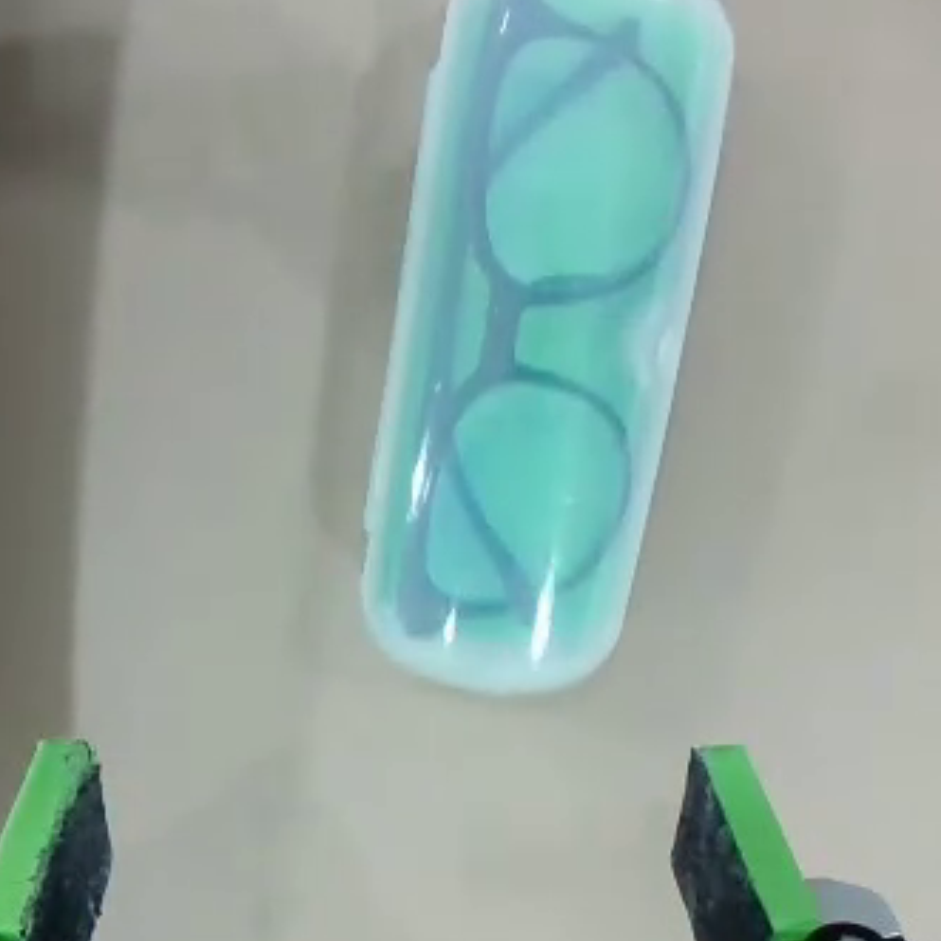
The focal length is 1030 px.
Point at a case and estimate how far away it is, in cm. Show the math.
Pixel: (547, 311)
Opposite edges: (400, 296), (684, 341)
Apparent size = sqrt((684 - 400)**2 + (341 - 296)**2) = 288 px
Real size ~ 6.2 cm
Distance from the camera = focal length * real size / apparent size = 1030 * 6.2 / 288 = 22.2 cm
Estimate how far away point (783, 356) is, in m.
0.231
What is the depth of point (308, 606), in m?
0.253
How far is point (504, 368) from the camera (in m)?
0.212
